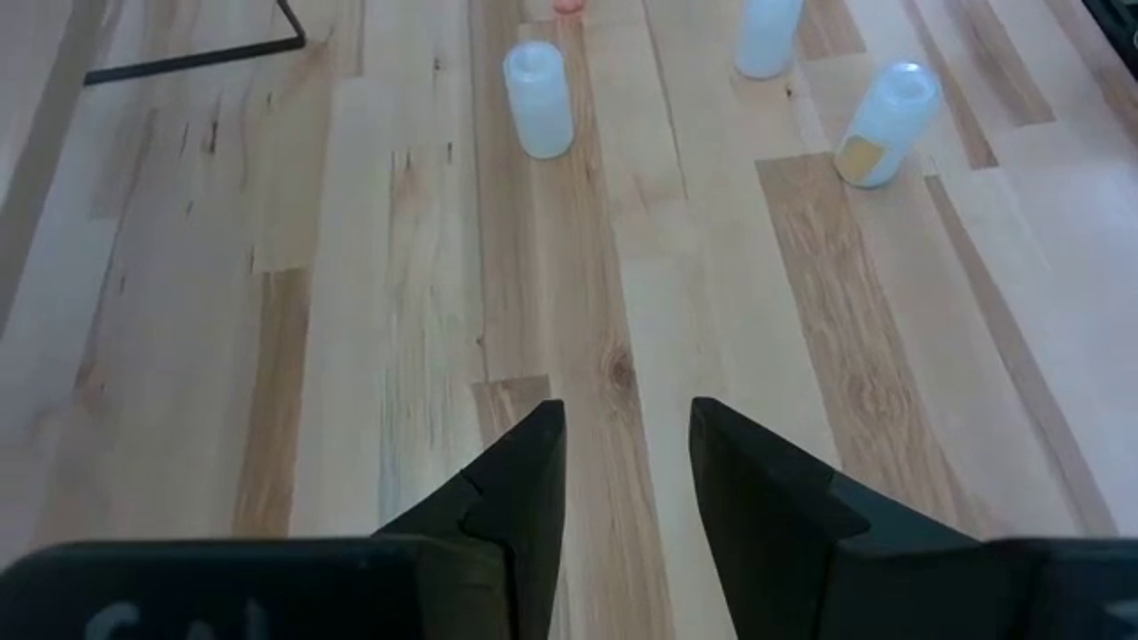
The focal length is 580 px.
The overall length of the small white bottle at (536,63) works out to 65 mm.
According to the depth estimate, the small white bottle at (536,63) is 303 mm from the camera.
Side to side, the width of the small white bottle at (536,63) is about 33 mm.
